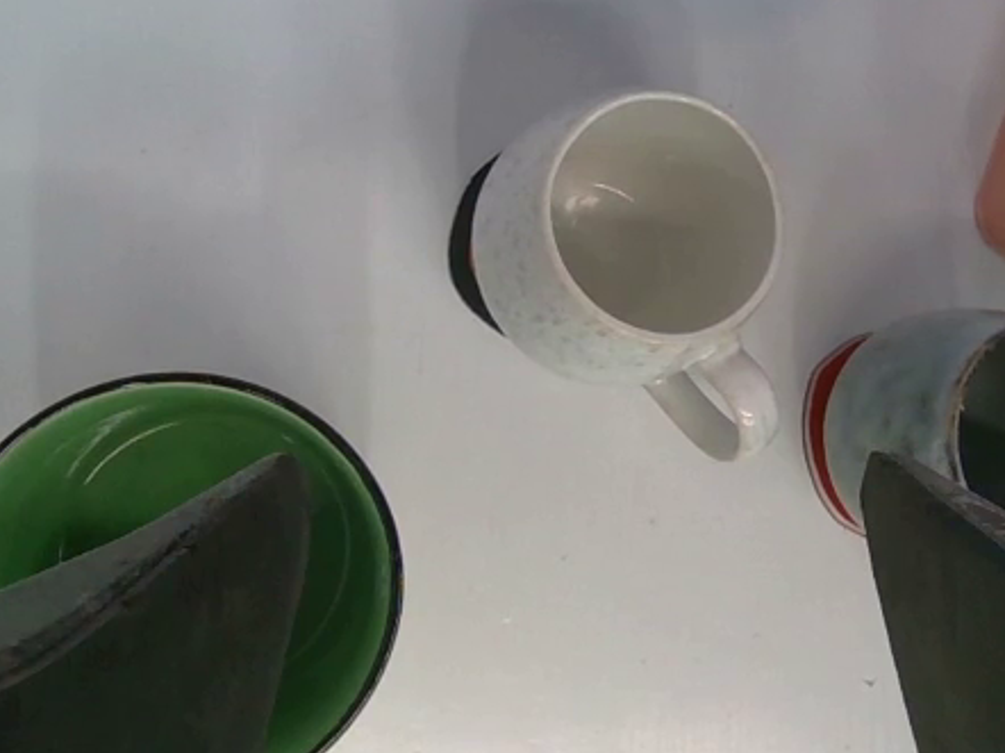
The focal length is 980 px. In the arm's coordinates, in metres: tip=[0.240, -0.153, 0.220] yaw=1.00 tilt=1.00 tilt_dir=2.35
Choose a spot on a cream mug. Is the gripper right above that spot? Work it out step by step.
Cream mug: at (628, 199)
Where the gripper would land: (398, 459)
Error right in the picture ≈ 0.079 m
Error up in the picture ≈ 0.095 m
Picture right, in the arm's axes = (cos(yaw), sin(yaw)) = (cos(1.00), sin(1.00)) = (0.540, 0.841)
Picture up, in the arm's axes = (-sin(yaw), cos(yaw)) = (-0.841, 0.540)
Move = error right · picture right + error up · picture up = 0.079 · (0.540, 0.841) + 0.095 · (-0.841, 0.540) = (-0.037, 0.118) m
Goal = tip + move = (0.240, -0.153) + (-0.037, 0.118) = (0.203, -0.035) m
Length of the move = √((-0.037)² + 0.118²) = 0.124 m
Lined up (within 0.02 m)? 0.124 ≥ 0.02, so no
